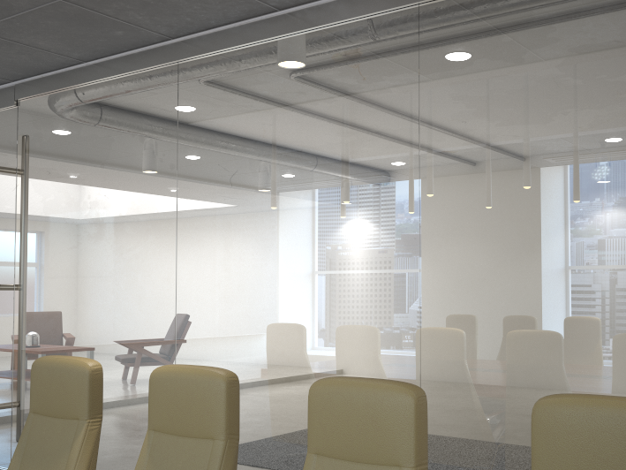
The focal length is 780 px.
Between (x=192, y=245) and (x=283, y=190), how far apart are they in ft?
2.94

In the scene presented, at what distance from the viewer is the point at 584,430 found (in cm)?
204

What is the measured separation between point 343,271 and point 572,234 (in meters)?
1.43

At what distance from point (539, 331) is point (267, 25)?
2685mm

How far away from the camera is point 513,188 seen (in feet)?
13.4

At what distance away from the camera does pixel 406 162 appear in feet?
14.8

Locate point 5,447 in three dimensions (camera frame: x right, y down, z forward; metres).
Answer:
(-2.62, 1.82, 6.81)

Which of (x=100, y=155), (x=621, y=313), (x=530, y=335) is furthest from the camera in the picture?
(x=100, y=155)

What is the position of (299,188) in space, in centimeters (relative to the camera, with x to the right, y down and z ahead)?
(-8, -29, 499)

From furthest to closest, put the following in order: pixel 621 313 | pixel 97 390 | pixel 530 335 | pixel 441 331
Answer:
pixel 441 331
pixel 530 335
pixel 621 313
pixel 97 390

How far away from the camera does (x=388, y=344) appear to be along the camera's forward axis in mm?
4512

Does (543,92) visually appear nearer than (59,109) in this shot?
Yes

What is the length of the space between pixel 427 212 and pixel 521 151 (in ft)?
2.08

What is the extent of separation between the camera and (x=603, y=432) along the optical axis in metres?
2.00

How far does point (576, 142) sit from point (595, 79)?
1.05ft

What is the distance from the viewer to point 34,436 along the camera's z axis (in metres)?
3.50

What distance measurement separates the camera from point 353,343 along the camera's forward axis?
4.66 m

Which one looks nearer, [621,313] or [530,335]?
[621,313]

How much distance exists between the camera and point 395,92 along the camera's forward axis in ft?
15.1

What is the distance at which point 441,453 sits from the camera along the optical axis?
426cm

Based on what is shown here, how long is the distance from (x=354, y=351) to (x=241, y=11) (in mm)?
2305

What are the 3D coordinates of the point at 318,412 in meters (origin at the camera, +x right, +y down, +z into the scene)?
(0.02, 0.59, 2.59)

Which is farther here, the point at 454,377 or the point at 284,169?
the point at 284,169
